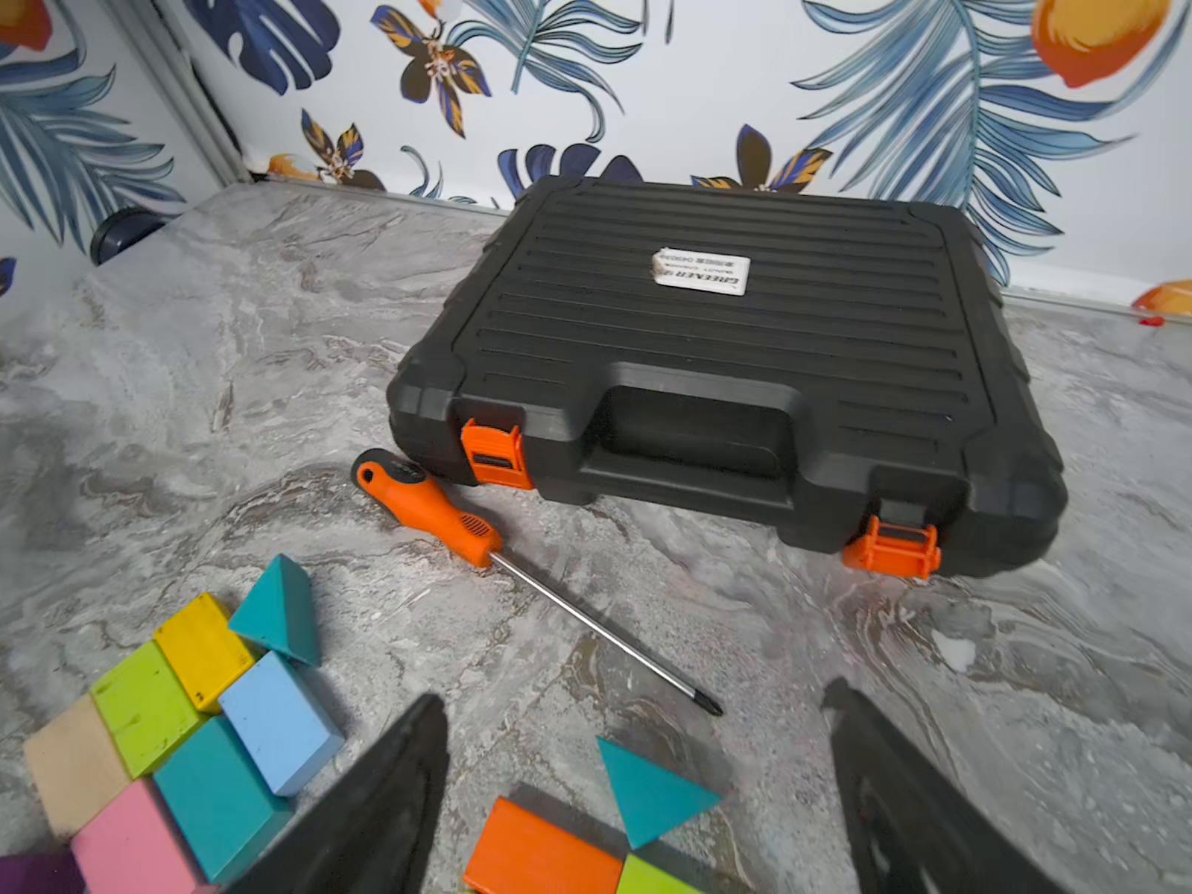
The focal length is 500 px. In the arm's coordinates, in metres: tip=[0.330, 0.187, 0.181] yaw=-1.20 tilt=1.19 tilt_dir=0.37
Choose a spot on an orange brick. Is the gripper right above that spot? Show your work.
Orange brick: pixel (543, 851)
Going straight down, the gripper lands at: (651, 823)
Offset right in the image ≈ -0.045 m
Offset up in the image ≈ -0.007 m
Image right, in the arm's axes = (cos(yaw), sin(yaw)) = (cos(-1.20), sin(-1.20)) = (0.362, -0.932)
Image up, in the arm's axes = (-sin(yaw), cos(yaw)) = (0.932, 0.362)
Move = offset right × image right + offset up × image up = -0.045 × (0.362, -0.932) + (-0.007) × (0.932, 0.362) = (-0.023, 0.039) m
New position = tip + move = (0.330, 0.187) + (-0.023, 0.039) = (0.307, 0.226) m
Length of the move = √((-0.023)² + 0.039²) = 0.045 m
Lined up (within 0.02 m)? 0.045 ≥ 0.02, so no
